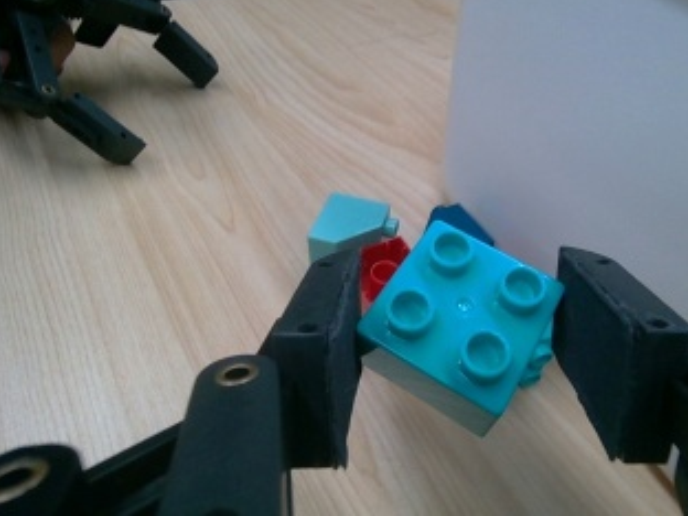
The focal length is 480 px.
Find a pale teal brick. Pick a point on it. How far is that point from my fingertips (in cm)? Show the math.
Where the fingertips would meet: at (456, 279), depth ≈ 11.2 cm
Pale teal brick: at (347, 226), depth ≈ 21.1 cm
Ahead = object depth - fingertip depth = 21.1 - 11.2 = 9.9 cm
Right of the fingertips ≈ -4.0 cm
Down from the fingertips ≈ -1.8 cm
Total distance = √(ahead² + right² + down²) = √(9.9² + (-4.0)² + (-1.8)²) = 10.8 cm
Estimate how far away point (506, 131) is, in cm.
19.0
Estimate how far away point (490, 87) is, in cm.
19.0
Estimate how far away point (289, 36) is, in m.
0.409
